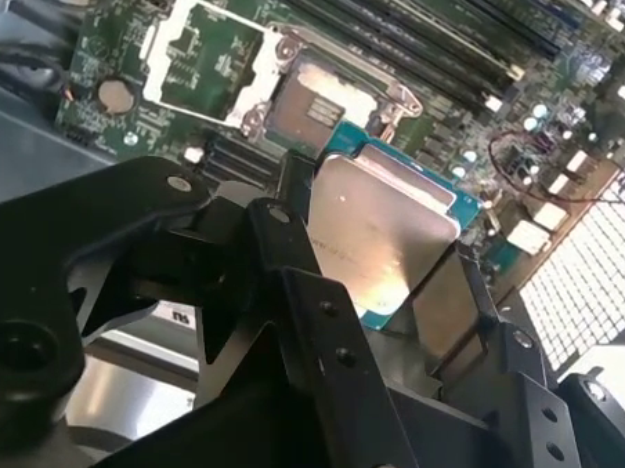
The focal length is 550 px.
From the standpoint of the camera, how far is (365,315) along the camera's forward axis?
160mm

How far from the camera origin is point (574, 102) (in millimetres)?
322

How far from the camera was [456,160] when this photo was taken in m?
0.34

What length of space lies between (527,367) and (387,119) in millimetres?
249

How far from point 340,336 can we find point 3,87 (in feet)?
1.18

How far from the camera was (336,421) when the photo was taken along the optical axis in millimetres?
66

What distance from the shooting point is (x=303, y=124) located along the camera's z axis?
1.110 feet

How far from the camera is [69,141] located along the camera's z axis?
35.2 cm

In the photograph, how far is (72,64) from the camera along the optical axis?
33.4 centimetres

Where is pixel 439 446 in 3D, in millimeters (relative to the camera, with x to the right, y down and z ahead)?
(19, 32, 79)

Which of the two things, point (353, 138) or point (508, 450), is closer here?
point (508, 450)

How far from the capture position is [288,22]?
1.024ft

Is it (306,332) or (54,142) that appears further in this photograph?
(54,142)

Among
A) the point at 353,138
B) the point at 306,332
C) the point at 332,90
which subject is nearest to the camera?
the point at 306,332

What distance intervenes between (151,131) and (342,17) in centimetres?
13.8

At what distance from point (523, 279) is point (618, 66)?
0.14 m

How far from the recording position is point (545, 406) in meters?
0.09

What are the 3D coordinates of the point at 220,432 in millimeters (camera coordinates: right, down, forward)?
(-12, 25, 70)

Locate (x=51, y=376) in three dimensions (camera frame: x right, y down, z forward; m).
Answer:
(-0.029, 0.016, 0.062)

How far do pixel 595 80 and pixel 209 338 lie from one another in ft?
1.00

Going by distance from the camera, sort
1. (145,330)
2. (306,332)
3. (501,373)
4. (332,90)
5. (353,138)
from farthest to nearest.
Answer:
(332,90) > (145,330) > (353,138) > (501,373) > (306,332)

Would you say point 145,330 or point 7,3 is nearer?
point 145,330

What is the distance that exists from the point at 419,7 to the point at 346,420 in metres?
0.28
